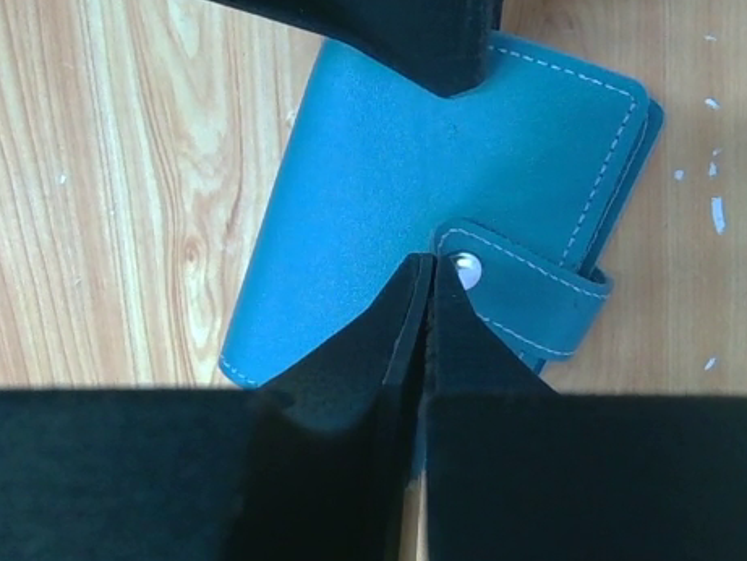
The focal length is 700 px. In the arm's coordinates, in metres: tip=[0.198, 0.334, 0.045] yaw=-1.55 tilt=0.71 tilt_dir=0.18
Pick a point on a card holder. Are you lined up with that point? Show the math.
Card holder: at (485, 175)
Where the gripper would land, going straight down: (448, 237)
Offset right in the image ≈ 0.010 m
Offset up in the image ≈ 0.020 m
Image right, in the arm's axes = (cos(yaw), sin(yaw)) = (cos(-1.55), sin(-1.55)) = (0.021, -1.000)
Image up, in the arm's axes = (-sin(yaw), cos(yaw)) = (1.000, 0.021)
Move = offset right * image right + offset up * image up = 0.010 * (0.021, -1.000) + 0.020 * (1.000, 0.021) = (0.020, -0.010) m
Target = tip + move = (0.198, 0.334) + (0.020, -0.010) = (0.218, 0.324) m
Length of the move = sqrt(0.020^2 + (-0.010)^2) = 0.022 m
Lined up (within 0.02 m)? 0.022 >= 0.02, so no
